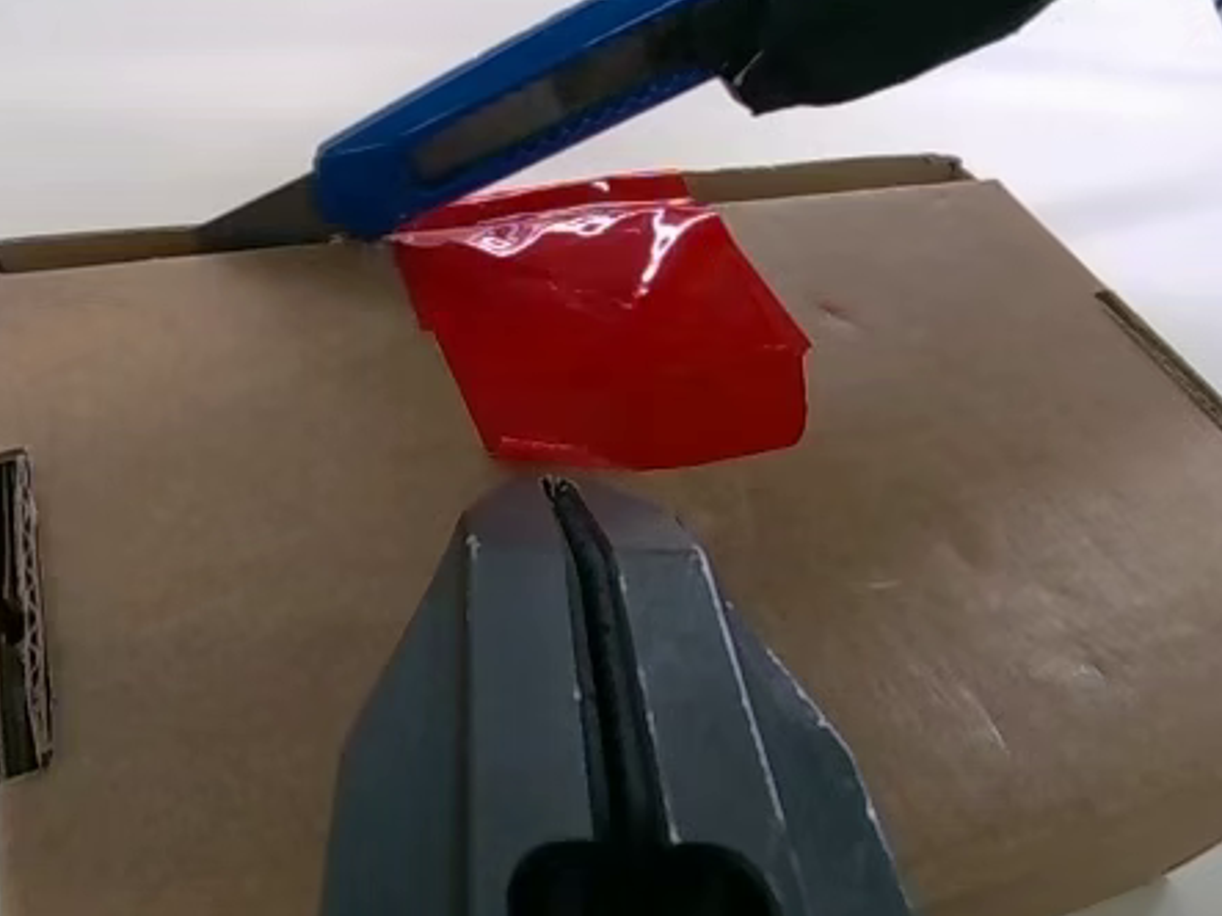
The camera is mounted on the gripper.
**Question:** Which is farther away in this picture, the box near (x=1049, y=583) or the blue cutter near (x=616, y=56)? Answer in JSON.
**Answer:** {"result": "blue cutter"}

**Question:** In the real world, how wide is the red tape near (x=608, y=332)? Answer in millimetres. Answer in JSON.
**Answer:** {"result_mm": 42}

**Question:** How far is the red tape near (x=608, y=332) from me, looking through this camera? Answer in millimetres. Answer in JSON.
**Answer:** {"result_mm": 126}

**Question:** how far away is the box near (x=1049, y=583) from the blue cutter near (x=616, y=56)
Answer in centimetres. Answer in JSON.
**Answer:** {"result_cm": 8}

